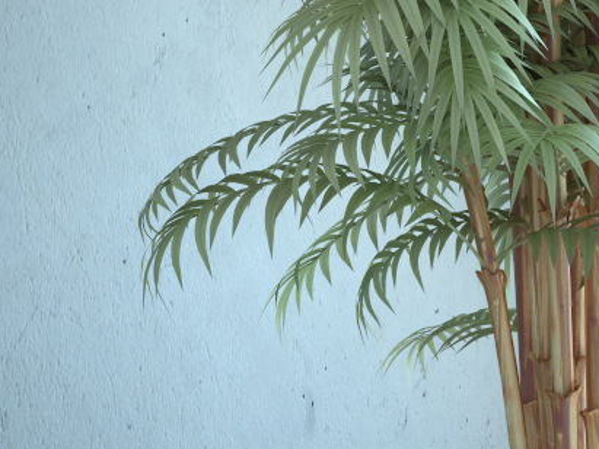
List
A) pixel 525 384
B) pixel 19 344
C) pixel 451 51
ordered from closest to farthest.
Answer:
pixel 451 51 < pixel 525 384 < pixel 19 344

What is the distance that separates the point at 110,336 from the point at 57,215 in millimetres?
250

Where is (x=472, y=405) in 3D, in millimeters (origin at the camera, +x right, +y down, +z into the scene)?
(394, 409, 3002)

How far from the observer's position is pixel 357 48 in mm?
1145

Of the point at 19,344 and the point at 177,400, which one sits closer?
the point at 19,344

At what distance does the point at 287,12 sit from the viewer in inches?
104

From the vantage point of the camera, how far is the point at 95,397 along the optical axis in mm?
2402

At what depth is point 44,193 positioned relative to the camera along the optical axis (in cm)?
232

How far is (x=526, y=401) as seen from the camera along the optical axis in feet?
5.37

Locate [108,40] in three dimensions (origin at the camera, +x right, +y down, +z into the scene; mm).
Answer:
(-357, -343, 2387)

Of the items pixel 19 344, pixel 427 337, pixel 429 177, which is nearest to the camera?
pixel 429 177

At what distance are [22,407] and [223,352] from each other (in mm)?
434

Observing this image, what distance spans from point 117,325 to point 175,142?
36cm

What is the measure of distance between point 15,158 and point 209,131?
1.37 feet

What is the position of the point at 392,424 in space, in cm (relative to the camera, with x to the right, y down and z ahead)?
(20, 43, 285)

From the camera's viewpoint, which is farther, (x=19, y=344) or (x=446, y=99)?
(x=19, y=344)

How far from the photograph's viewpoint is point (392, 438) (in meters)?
2.85

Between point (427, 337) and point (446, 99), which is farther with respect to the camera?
point (427, 337)

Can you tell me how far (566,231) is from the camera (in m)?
1.44

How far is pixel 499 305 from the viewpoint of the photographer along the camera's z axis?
5.16 ft

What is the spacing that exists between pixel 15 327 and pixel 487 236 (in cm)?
104

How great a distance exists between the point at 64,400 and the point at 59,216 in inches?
13.0

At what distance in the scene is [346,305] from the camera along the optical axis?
9.07 feet
